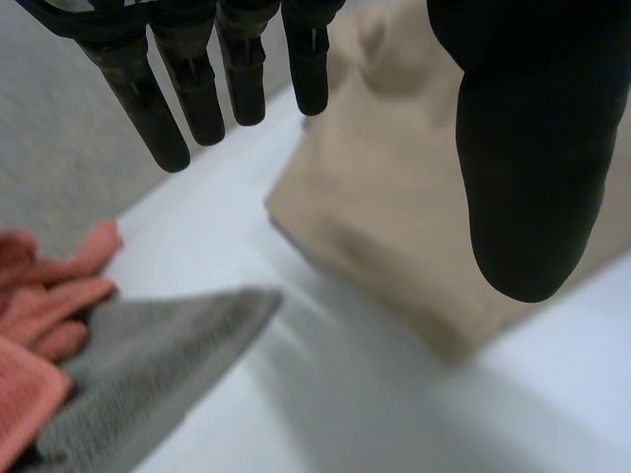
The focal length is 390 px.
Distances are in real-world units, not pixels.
1. Checking: how far is the spot at pixel (253, 278) from the spot at pixel (360, 423)?
14.8 centimeters
2. Is the spot at pixel (42, 409) nearer than 50 centimeters to the camera or not? (yes/no)
Yes
3. the spot at pixel (274, 318) vs the spot at pixel (36, 164), which is further away
The spot at pixel (36, 164)
